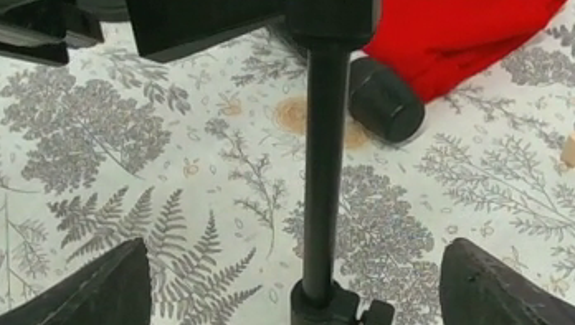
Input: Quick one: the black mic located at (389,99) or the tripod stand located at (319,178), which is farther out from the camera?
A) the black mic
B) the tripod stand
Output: A
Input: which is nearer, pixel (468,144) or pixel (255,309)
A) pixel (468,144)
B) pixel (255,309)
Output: B
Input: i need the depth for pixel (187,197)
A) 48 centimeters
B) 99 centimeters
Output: A
